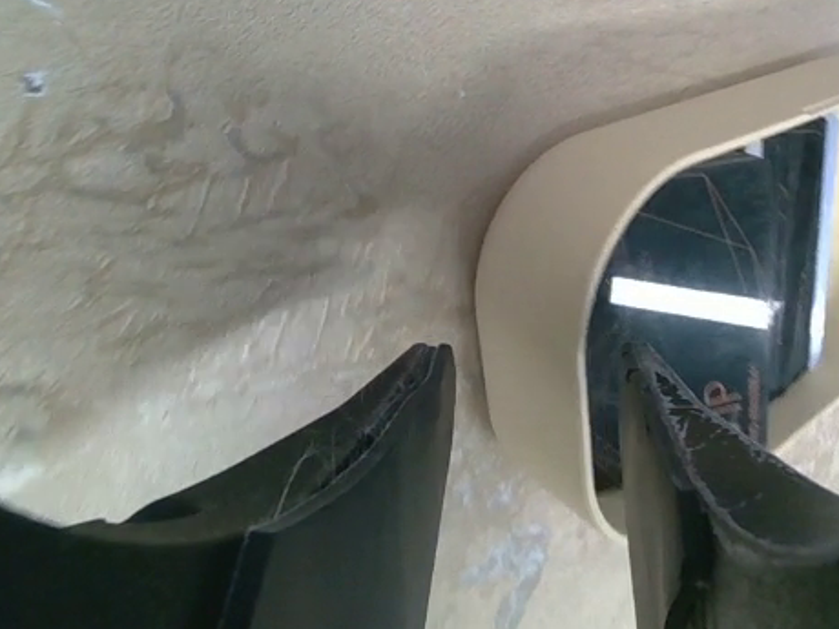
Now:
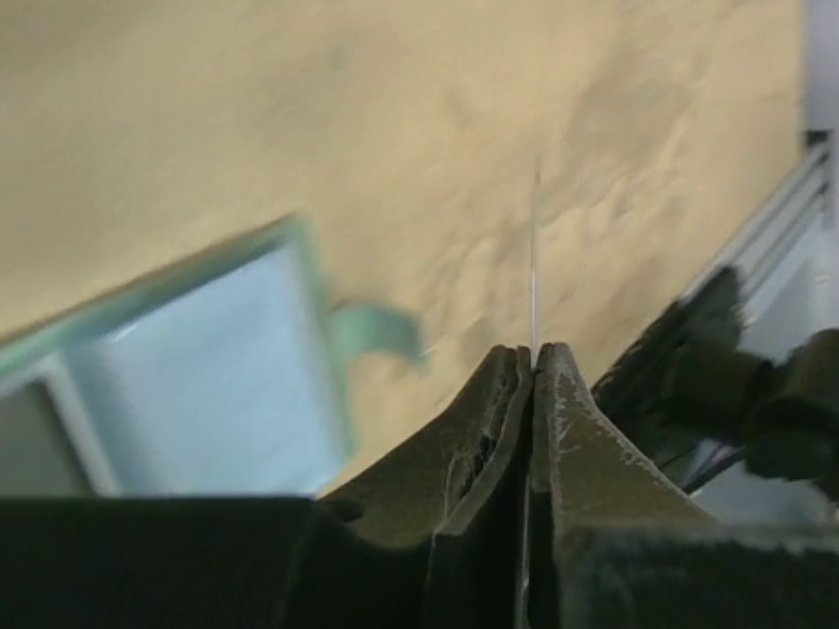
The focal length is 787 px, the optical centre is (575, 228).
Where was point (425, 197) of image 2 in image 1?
out of view
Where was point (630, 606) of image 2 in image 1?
on the gripper
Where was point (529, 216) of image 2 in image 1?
out of view
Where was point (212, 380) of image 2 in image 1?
out of view
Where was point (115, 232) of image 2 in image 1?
out of view
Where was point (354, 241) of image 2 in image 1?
out of view
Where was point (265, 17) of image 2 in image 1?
out of view
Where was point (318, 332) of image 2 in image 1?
out of view
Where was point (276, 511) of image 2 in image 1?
on the gripper
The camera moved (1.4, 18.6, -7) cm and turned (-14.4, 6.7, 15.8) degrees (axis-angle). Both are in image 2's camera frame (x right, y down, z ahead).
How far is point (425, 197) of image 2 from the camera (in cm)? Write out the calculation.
Same point in image 1: out of view, so can't triangulate
Estimated depth ≈ 32.3 cm
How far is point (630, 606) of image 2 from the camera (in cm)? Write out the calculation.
Same point in image 1: it moves with the camera, so can't triangulate
Estimated depth ≈ 3.0 cm
